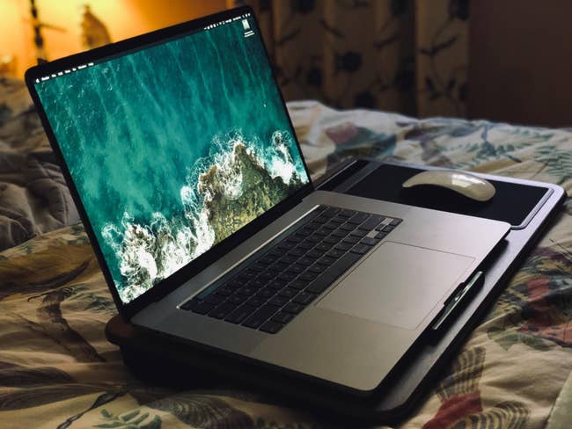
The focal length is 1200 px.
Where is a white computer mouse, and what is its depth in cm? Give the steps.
Pixel: (455, 183)
Edge pixels: (409, 178), (495, 190)
Size in the image = √((495 − 409)² + (190 − 178)²) = 87 px
True size ≈ 10.0 cm
Depth = focal length × true size ÷ size in the image = 1200 × 10.0 ÷ 87 = 137.9 cm
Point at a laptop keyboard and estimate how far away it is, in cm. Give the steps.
Pixel: (293, 269)
Edge pixels: (210, 316), (395, 218)
Size in the image = √((395 − 210)² + (316 − 218)²) = 209 px
True size ≈ 20.8 cm
Depth = focal length × true size ÷ size in the image = 1200 × 20.8 ÷ 209 = 119.4 cm
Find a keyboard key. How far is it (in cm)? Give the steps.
Pixel: (333, 273)
Edge pixels: (294, 301), (358, 254)
Size in the image = √((358 − 294)² + (301 − 254)²) = 79 px
True size ≈ 7.8 cm
Depth = focal length × true size ÷ size in the image = 1200 × 7.8 ÷ 79 = 118.5 cm
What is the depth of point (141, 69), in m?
1.201
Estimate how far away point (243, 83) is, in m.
1.358
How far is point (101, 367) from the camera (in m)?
1.163
